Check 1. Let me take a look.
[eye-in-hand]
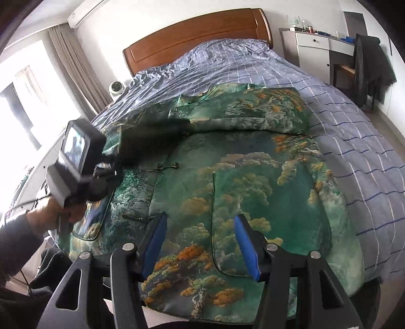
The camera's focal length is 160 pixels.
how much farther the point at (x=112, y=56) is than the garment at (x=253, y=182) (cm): 132.1
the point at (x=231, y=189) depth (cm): 19.2
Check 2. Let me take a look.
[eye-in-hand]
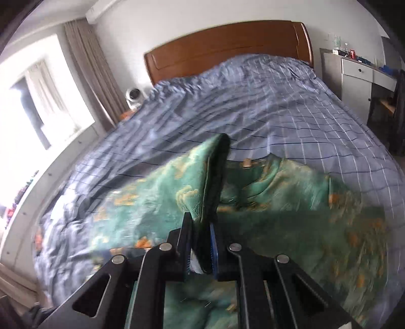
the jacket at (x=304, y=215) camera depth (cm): 20.4
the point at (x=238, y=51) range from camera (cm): 110.4
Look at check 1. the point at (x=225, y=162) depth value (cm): 22.5
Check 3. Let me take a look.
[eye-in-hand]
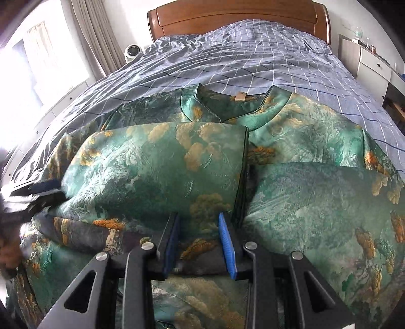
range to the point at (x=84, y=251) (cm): 10.1
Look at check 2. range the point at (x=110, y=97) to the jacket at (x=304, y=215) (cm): 251.1
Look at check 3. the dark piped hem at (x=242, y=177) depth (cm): 12.0
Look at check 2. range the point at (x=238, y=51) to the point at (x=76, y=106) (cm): 220.3
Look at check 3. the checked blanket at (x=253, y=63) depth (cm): 39.3
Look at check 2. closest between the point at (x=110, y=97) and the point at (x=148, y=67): point at (x=148, y=67)
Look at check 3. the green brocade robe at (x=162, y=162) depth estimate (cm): 13.1
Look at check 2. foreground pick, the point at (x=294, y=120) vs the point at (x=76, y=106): point at (x=294, y=120)
